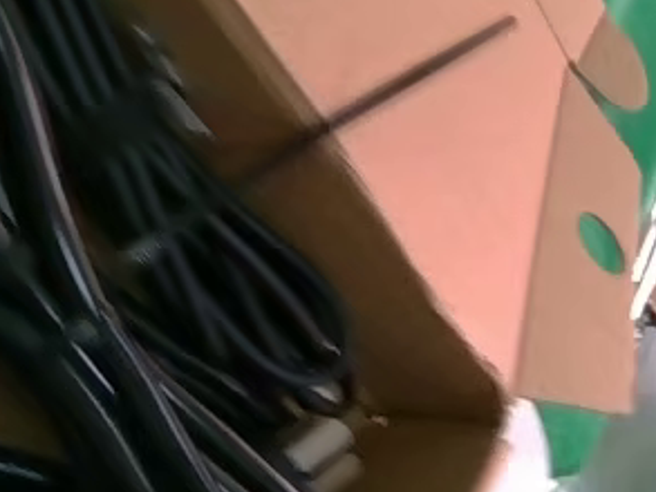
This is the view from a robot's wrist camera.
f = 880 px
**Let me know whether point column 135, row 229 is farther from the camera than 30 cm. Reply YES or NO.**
NO

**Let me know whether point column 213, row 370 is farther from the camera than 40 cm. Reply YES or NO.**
NO

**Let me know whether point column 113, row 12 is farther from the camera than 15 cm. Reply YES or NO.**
YES

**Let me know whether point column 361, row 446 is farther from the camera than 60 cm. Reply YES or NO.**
NO

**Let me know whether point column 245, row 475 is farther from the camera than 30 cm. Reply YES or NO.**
NO

